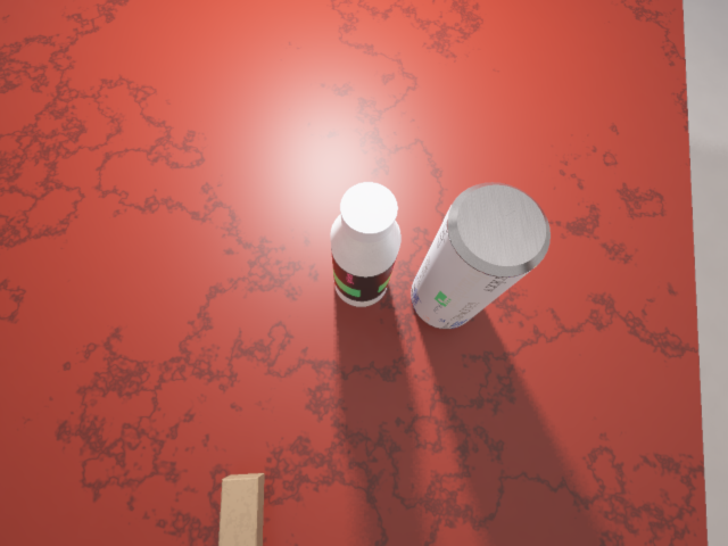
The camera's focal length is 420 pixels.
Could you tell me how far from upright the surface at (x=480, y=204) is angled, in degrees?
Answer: ~90°
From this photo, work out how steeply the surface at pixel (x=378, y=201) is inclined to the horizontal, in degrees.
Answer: ~0°
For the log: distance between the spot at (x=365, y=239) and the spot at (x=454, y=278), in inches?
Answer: ~2 in
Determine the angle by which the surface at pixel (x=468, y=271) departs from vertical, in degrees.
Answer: ~1°
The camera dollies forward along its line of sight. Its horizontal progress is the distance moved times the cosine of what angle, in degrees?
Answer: ~71°
